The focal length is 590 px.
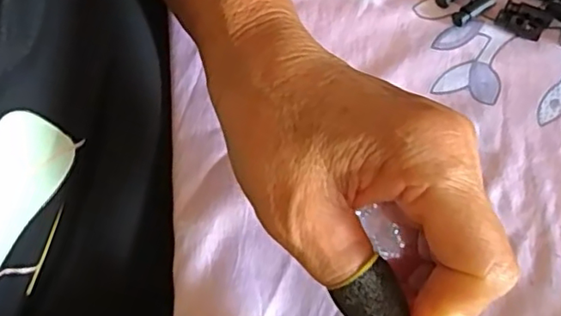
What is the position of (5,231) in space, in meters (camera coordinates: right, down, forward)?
(-0.109, 0.029, 0.236)

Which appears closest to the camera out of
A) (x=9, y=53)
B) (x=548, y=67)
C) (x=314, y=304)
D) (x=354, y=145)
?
(x=354, y=145)

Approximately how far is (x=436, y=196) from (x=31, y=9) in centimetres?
17.1

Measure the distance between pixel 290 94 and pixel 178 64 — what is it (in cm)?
13.7

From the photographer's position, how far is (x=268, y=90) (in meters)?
0.201

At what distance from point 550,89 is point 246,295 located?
0.186 meters

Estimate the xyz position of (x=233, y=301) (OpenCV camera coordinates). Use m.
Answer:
(-0.022, 0.065, 0.275)

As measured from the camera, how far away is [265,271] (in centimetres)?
28.1

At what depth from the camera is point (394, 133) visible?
182mm

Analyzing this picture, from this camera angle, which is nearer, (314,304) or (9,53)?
(9,53)

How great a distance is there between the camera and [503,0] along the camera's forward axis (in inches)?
12.65

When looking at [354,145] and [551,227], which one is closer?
[354,145]

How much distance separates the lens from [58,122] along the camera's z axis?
24.7 cm

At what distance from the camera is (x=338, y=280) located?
19.7 centimetres

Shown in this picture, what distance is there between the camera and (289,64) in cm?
20.4

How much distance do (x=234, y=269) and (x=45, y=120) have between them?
107 mm

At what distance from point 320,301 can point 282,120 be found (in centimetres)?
11.4

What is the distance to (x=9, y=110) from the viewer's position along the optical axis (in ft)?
0.732

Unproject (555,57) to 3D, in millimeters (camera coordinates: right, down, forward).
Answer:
(146, -54, 312)

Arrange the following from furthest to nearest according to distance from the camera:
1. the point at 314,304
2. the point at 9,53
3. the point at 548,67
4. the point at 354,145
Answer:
the point at 548,67, the point at 314,304, the point at 9,53, the point at 354,145

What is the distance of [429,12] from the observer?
0.322 m

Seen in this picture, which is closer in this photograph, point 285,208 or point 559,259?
point 285,208

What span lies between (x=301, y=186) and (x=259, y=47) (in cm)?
5.4
